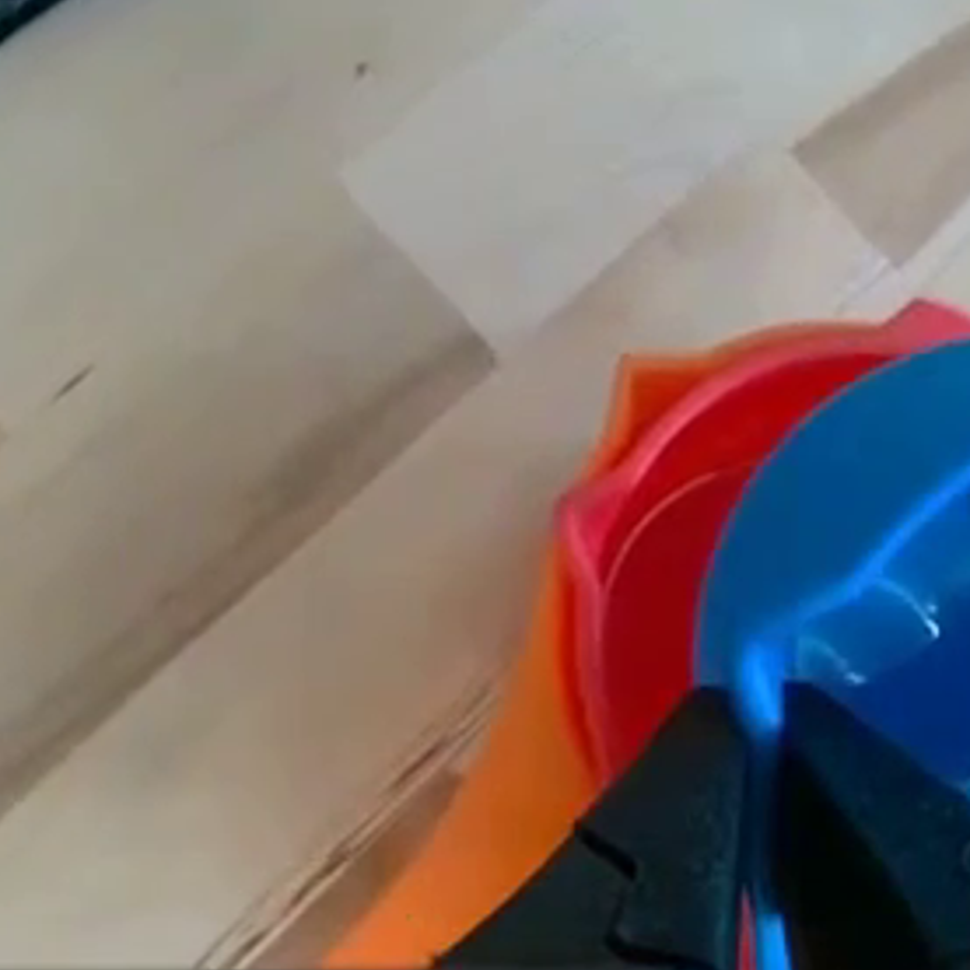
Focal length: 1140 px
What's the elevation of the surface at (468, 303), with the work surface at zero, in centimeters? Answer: 0.0cm.
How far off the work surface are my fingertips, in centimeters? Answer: 9.5cm.
